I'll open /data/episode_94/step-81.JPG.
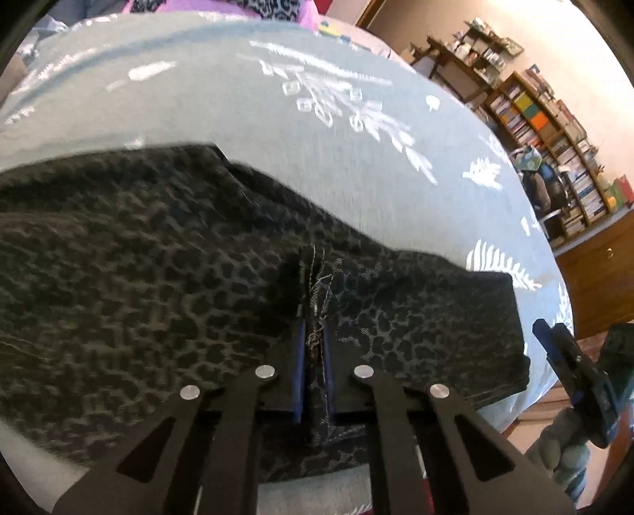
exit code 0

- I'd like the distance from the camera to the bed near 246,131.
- 0.214 m
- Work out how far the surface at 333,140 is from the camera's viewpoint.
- 0.263 m
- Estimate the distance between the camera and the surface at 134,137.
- 0.159 m
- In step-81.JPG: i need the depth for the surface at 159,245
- 0.117 m
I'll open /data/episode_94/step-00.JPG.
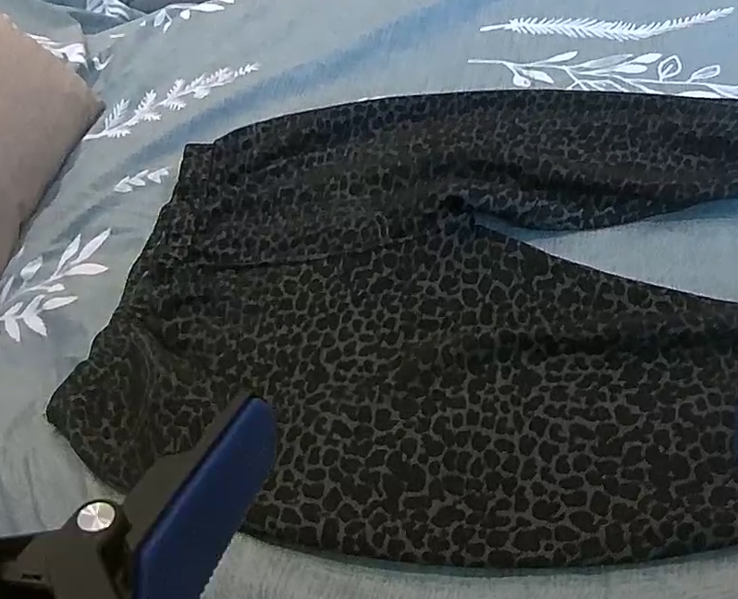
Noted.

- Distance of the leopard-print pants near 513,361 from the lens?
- 0.322 m
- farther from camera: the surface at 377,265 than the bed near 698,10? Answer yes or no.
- no
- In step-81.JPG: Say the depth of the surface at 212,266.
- 0.129 m
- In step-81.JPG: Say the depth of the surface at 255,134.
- 0.218 m
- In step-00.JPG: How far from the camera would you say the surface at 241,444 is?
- 0.106 m
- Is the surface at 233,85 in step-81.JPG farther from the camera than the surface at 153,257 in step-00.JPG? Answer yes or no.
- no
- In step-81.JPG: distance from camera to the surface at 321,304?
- 0.137 m
